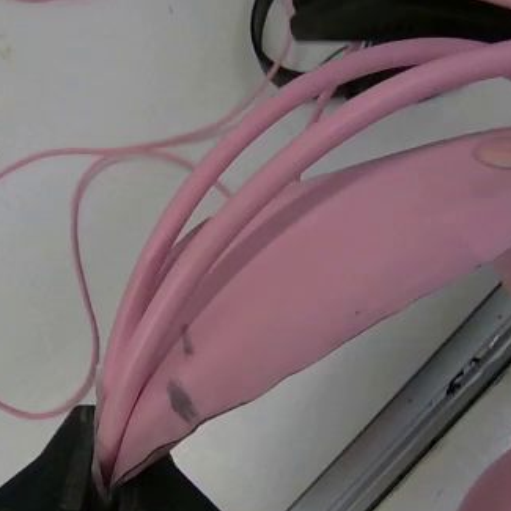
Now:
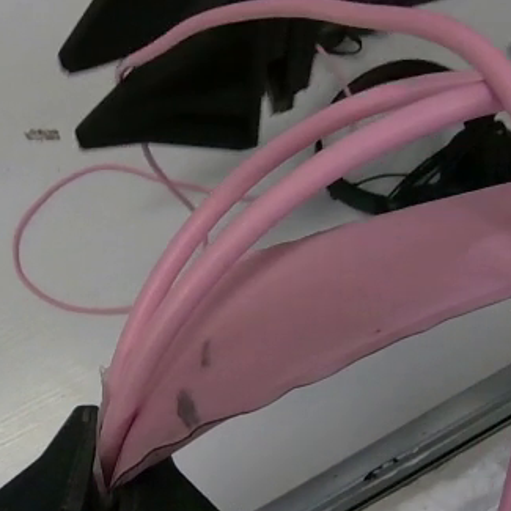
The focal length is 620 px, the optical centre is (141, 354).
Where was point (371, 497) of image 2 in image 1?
[458, 410]
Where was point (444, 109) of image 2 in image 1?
moved
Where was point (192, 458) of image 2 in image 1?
[236, 432]
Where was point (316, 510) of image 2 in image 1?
[398, 445]
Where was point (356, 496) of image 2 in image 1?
[439, 414]
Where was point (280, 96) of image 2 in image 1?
moved
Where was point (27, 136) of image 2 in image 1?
out of view
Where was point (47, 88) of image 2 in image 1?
out of view
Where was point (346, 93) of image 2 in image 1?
out of view
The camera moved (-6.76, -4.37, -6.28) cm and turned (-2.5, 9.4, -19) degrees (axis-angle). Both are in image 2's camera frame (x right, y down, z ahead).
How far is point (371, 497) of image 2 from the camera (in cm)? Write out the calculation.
Same point in image 1: (458, 410)
Lens distortion: small
Without the rotation = (458, 410) rotated by (2.5, -9.4, 19) degrees = (311, 458)
Parallax in x = 311 - 371 = -60 px
Pixels from centre = 311 - 141 = 170 px
Depth = (focal length * move right - pixels from centre * move ahead) / parallax = (620 * (-6.76) - 170 * (-6.28)) / (-60) = (-4191.2 - (-1067.6)) / (-60) = -3123.6 / (-60) = 52.1 cm
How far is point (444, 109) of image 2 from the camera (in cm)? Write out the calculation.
Same point in image 1: it moved, so can't triangulate
Estimated depth: about 9.6 cm
